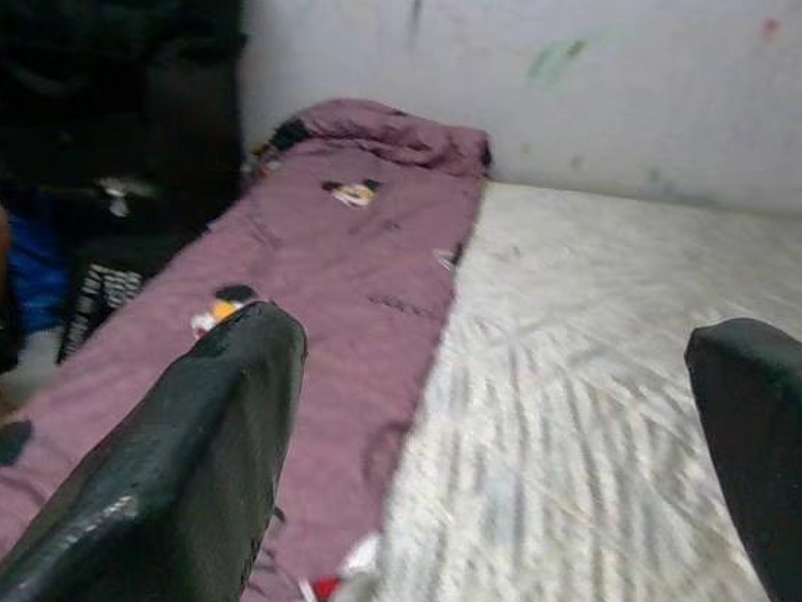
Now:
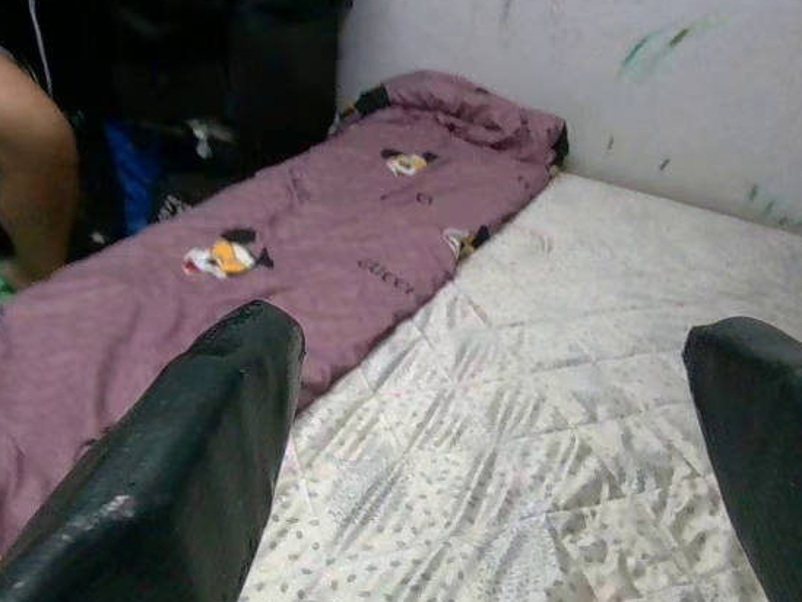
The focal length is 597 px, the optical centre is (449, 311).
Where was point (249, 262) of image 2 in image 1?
hidden
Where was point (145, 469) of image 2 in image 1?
on the gripper
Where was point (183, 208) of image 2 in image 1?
[116, 275]
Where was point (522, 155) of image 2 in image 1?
[454, 170]
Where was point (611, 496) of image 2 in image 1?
[690, 458]
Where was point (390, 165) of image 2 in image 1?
[340, 198]
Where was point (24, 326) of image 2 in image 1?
[70, 436]
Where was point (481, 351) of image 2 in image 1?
[518, 358]
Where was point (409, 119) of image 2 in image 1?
[333, 148]
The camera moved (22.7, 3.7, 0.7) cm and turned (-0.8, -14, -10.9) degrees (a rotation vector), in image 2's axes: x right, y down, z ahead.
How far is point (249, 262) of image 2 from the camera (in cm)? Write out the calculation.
In image 1: hidden, so can't triangulate
Depth ≈ 82.0 cm
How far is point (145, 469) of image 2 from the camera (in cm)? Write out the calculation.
In image 1: it moves with the camera, so can't triangulate
Depth ≈ 5.8 cm
